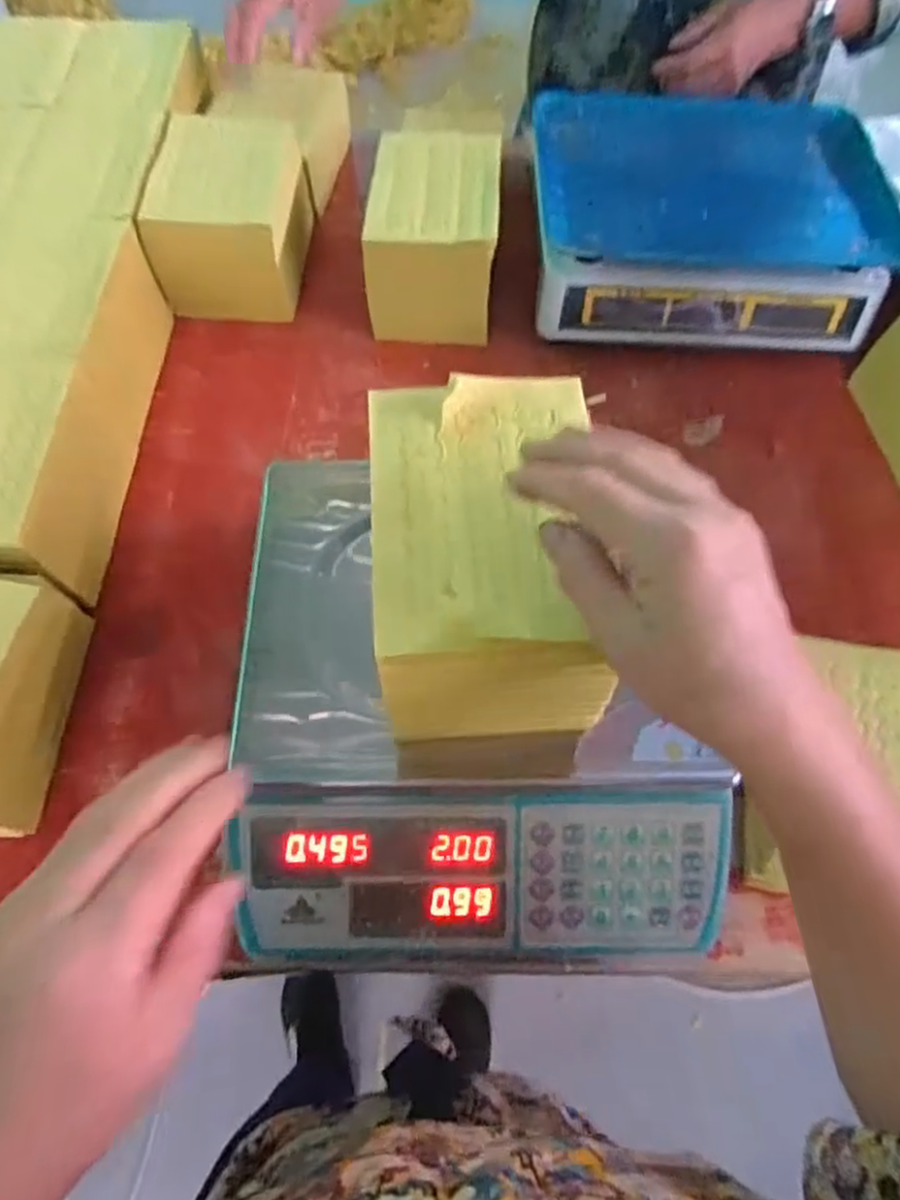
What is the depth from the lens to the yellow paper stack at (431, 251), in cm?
66.7
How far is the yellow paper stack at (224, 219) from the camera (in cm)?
67.8
